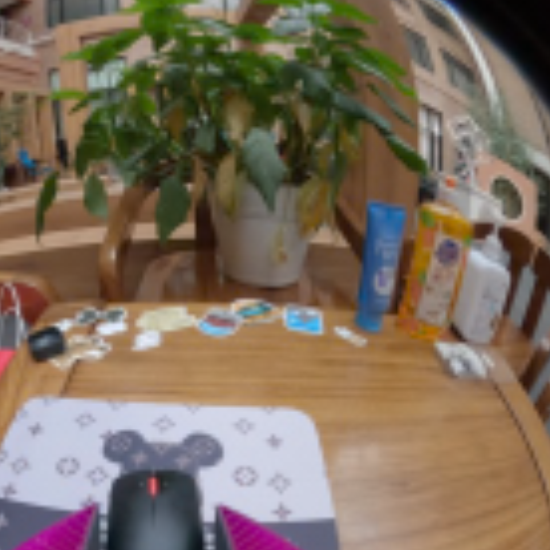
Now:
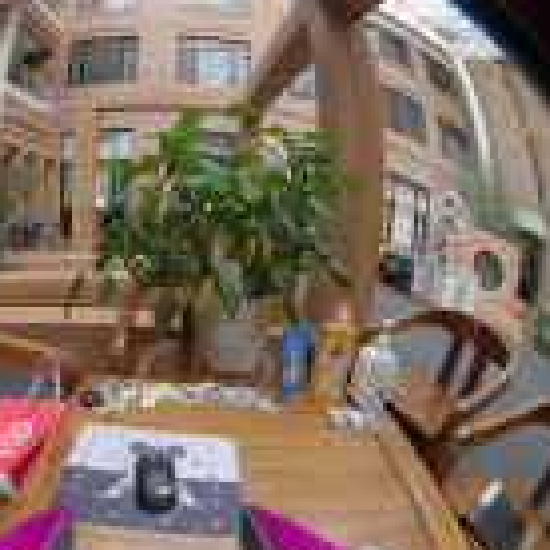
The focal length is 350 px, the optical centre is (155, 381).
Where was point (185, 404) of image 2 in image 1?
[212, 340]
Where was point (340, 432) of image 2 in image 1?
[459, 384]
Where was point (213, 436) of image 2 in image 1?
[270, 406]
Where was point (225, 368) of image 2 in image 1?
[260, 282]
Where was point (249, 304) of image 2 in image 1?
[287, 192]
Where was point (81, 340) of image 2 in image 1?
[78, 266]
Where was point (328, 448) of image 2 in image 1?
[455, 416]
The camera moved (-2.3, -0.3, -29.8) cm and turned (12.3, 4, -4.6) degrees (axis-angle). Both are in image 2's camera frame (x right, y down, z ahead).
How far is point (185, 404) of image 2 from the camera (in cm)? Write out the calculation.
In image 1: (212, 340)
Lens distortion: small
Without the rotation = (212, 340) rotated by (-12.3, -4, 4.6) degrees = (187, 419)
Disparity in y = 419 - 404 = 15 px
Pixels from centre = 419 - 381 = 38 px
Depth = (focal length * move down - pixels from centre * move ahead) / disparity = (350 * (-0.3) - 38 * (-29.8)) / 15 = (-105 - (-1132.4)) / 15 = 1027.4 / 15 = 68.5 cm
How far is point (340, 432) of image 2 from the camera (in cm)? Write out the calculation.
In image 1: (459, 384)
Lens distortion: too large to triangulate
Estimated depth ~ 59.6 cm
